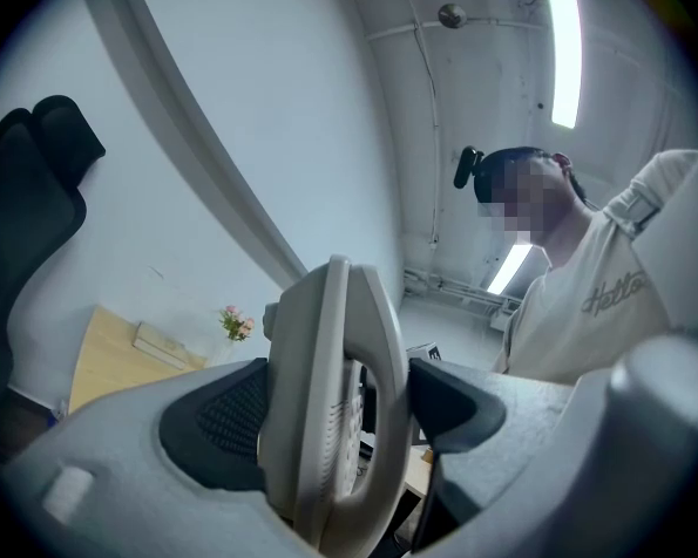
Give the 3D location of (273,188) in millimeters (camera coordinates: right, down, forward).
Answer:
(-339, -411, 711)

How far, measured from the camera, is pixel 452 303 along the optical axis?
3204 millimetres

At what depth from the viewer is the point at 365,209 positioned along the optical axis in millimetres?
1440

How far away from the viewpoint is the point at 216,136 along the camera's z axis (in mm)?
447

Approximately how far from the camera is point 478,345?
2687 millimetres

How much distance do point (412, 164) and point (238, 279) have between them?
6.596 feet

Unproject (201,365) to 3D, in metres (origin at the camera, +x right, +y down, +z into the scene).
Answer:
(-0.708, 0.420, 0.657)

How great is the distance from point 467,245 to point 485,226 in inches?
15.13

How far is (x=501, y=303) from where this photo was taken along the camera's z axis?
2533mm

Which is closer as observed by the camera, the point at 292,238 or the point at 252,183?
the point at 252,183

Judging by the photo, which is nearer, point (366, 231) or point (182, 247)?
point (182, 247)

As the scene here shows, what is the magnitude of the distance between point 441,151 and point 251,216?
1.975 metres

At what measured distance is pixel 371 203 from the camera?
4.909ft

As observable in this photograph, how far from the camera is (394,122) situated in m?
1.418

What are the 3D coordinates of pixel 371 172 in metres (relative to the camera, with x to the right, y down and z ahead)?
(0.192, -0.906, 1.368)

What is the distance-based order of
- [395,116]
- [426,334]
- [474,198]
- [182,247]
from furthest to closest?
1. [426,334]
2. [474,198]
3. [395,116]
4. [182,247]

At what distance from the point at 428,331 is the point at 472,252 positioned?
1633mm

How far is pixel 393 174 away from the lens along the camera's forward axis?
69.27 inches

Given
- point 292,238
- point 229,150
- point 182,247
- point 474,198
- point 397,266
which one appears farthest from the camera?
point 397,266

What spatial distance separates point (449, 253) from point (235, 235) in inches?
106.64

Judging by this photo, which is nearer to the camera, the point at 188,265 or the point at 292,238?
the point at 188,265

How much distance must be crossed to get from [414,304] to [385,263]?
69.75 inches

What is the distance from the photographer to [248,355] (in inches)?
39.08
